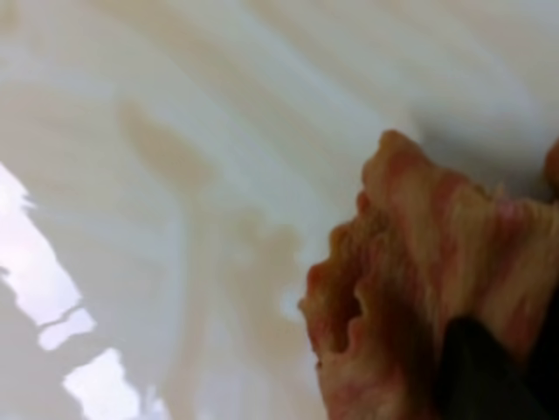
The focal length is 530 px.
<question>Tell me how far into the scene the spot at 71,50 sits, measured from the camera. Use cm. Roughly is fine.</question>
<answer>19 cm, roughly.</answer>
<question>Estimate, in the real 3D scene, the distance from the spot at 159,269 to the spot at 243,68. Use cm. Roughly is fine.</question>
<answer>About 8 cm apart.</answer>
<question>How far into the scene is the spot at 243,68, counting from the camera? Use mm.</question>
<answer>Roughly 176 mm from the viewpoint.</answer>
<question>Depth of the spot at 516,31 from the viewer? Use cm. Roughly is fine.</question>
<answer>Somewhere near 15 cm.</answer>
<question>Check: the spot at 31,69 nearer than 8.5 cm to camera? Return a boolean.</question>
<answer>false</answer>
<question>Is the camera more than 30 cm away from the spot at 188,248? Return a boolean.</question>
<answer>false</answer>
